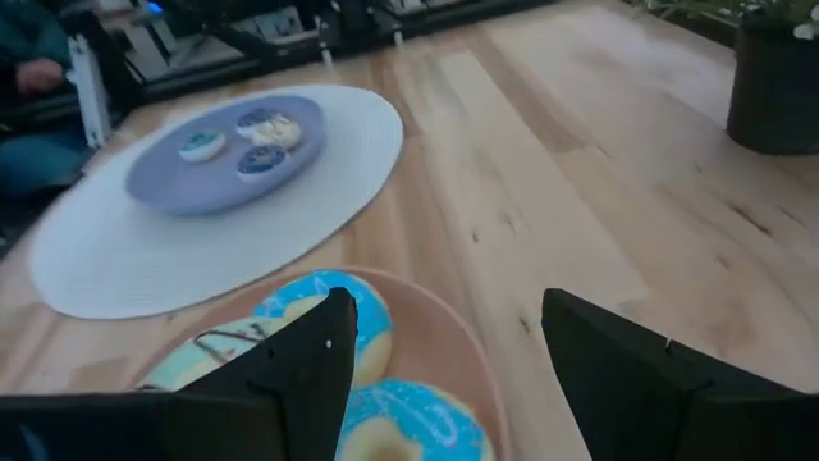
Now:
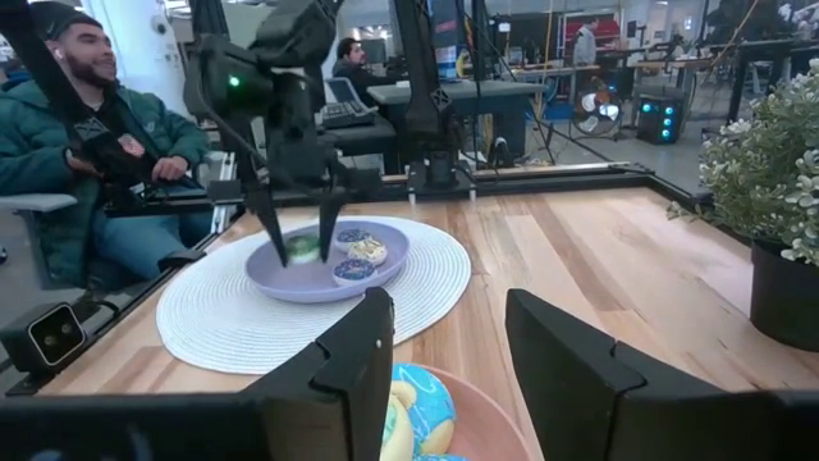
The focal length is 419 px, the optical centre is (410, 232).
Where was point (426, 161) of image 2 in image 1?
[335, 6]
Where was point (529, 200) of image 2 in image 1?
[465, 32]
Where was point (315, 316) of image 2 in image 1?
[220, 229]
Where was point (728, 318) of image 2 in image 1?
[703, 135]
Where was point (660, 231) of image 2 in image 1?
[618, 43]
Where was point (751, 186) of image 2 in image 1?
out of view
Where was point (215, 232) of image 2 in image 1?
[95, 145]
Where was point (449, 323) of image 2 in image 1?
[382, 205]
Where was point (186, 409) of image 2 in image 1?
on the gripper
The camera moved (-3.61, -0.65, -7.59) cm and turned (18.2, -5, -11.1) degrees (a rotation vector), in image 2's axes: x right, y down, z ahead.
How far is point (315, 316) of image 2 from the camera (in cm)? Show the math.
In image 1: (220, 229)
Lens distortion: small
Corrected for the turn = (220, 229) rotated by (-18.2, 5, 11.1) degrees = (248, 329)
Parallax in x = 248 - 315 = -67 px
Pixels from centre = 248 - 410 = -162 px
Depth = (focal length × move right - pixels from centre × move ahead) / parallax = (419 × (-3.61) - (-162) × (-7.59)) / (-67) = (-1512.59 - 1229.58) / (-67) = -2742.17 / (-67) = 40.9 cm
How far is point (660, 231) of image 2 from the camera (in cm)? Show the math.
In image 1: (618, 43)
Lens distortion: small
Corrected for the turn = (618, 43) rotated by (-18.2, 5, 11.1) degrees = (668, 226)
Parallax in x = 668 - 660 = 8 px, too small to triangulate
Estimated depth ≈ 55.5 cm
